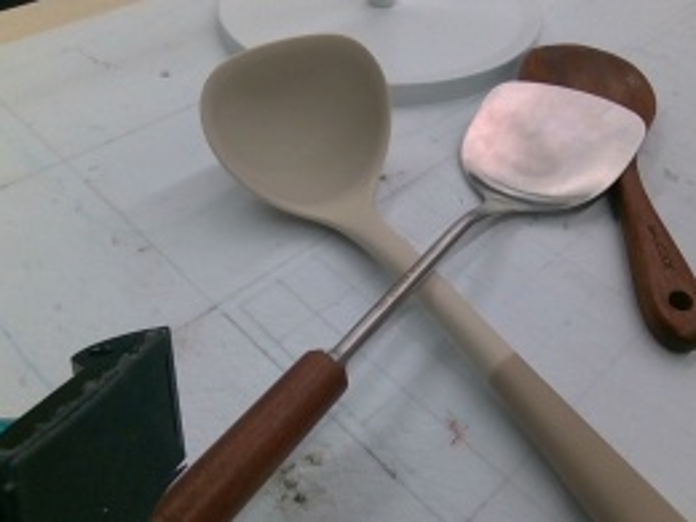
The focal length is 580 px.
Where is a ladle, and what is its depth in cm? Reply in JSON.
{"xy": [579, 68], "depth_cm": 33.4}
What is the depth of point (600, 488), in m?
0.175
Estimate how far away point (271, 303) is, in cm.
23.2
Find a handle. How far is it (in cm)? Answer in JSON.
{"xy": [667, 290], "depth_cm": 22.8}
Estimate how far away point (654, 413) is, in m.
0.209
